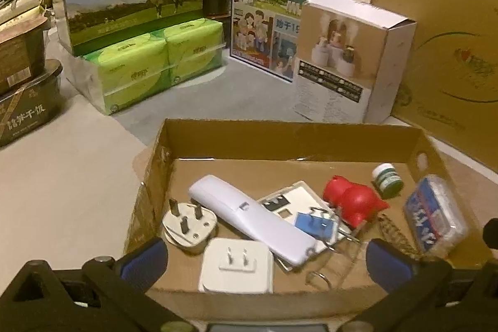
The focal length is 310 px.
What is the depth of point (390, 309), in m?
0.07
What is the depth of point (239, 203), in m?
0.31
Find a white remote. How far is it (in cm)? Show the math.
Location: (249, 217)
Edge pixels: (244, 234), (262, 205)
Size in the image = √((262 − 244)² + (234 − 205)²) = 34 px
True size ≈ 3.5 cm
Depth = focal length × true size / size in the image = 310 × 3.5 / 34 = 31.9 cm
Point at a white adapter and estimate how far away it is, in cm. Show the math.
Location: (234, 268)
Edge pixels: (201, 264), (273, 269)
Size in the image = √((273 − 201)² + (269 − 264)²) = 72 px
True size ≈ 6.2 cm
Depth = focal length × true size / size in the image = 310 × 6.2 / 72 = 26.7 cm
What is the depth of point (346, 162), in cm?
40.9
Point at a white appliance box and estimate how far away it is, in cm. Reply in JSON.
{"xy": [353, 61], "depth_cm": 38.1}
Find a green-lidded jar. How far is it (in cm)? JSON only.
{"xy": [387, 179], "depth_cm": 35.4}
